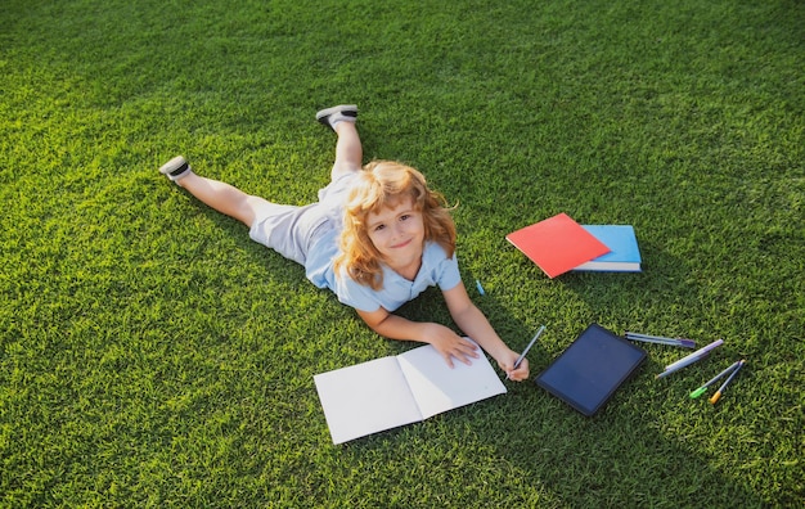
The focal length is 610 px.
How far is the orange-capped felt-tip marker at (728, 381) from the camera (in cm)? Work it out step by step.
Opposite edges: (743, 360), (711, 403)
True size across the line of sight ≈ 20.4 cm
Apparent size = √((743 − 711)² + (403 − 360)²) = 54 px
Depth = focal length × true size / apparent size = 610 × 20.4 / 54 = 230.4 cm
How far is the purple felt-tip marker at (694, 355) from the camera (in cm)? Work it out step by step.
Opposite edges: (666, 370), (723, 340)
True size across the line of sight ≈ 25.3 cm
Apparent size = √((723 − 666)² + (370 − 340)²) = 64 px
Depth = focal length × true size / apparent size = 610 × 25.3 / 64 = 241.1 cm
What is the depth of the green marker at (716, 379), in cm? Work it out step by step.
Opposite edges: (690, 398), (743, 361)
True size across the line of sight ≈ 24.6 cm
Apparent size = √((743 − 690)² + (398 − 361)²) = 65 px
Depth = focal length × true size / apparent size = 610 × 24.6 / 65 = 230.9 cm
